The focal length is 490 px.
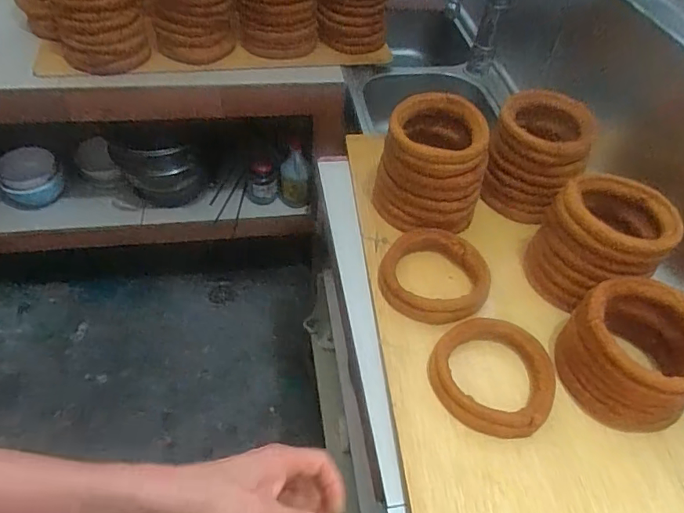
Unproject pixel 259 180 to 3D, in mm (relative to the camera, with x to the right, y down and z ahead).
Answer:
(-232, -215, 1391)

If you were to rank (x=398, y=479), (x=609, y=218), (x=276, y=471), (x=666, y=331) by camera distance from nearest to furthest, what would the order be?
(x=276, y=471) < (x=398, y=479) < (x=666, y=331) < (x=609, y=218)

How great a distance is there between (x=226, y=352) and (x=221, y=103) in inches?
29.71

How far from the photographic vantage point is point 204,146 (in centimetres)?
131.7

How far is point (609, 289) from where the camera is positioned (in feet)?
2.152

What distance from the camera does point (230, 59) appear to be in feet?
3.703

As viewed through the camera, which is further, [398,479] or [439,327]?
[439,327]

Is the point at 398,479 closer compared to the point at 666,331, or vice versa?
the point at 398,479

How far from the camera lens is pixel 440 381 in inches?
25.35

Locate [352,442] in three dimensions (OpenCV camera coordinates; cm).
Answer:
(1.9, 31.1, 83.6)

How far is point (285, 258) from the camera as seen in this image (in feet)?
5.368

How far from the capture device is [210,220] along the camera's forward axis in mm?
1467

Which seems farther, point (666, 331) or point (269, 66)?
point (269, 66)

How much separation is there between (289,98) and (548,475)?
0.960 meters

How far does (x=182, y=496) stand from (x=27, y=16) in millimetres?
1275

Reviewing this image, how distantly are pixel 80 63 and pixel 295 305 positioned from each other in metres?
0.885

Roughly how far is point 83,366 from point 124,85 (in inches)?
34.83

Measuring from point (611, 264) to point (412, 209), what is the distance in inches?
11.82

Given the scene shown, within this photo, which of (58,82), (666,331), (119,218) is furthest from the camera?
(119,218)

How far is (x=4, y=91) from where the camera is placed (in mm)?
1198

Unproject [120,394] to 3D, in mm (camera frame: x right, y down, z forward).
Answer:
(-674, 419, 1530)

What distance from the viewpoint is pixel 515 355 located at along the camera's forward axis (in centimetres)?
69.6

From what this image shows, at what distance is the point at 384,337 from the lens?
67.9cm
